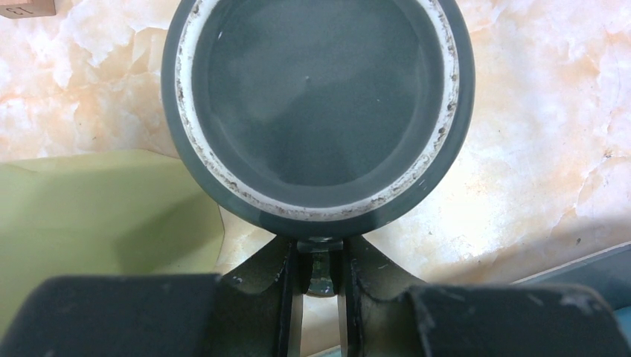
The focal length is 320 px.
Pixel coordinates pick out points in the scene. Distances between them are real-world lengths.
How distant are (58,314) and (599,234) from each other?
22.3 centimetres

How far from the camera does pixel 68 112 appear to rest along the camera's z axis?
0.556 ft

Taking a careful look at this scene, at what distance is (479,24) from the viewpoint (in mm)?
161

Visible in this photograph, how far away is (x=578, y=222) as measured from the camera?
16.9 cm

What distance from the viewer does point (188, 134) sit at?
0.09 m

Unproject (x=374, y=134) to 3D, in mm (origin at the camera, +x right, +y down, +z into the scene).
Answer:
(16, -13, 96)

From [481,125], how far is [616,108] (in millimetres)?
69

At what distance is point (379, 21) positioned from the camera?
0.09 meters

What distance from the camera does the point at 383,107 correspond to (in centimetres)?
9.6

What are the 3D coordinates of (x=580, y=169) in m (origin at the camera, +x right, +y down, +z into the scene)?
(0.136, -0.005, 0.166)

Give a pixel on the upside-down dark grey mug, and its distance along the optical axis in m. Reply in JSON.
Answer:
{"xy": [316, 104], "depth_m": 0.097}

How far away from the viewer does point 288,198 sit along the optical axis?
3.69 inches

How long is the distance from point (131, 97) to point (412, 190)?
15.4 centimetres

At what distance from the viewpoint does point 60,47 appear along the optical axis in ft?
0.55

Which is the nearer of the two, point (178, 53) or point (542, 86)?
point (178, 53)

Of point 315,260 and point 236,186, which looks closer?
point 236,186

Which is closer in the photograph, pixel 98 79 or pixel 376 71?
pixel 376 71

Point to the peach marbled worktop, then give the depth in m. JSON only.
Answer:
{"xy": [536, 149], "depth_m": 0.166}

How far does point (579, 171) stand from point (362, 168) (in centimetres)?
14.1
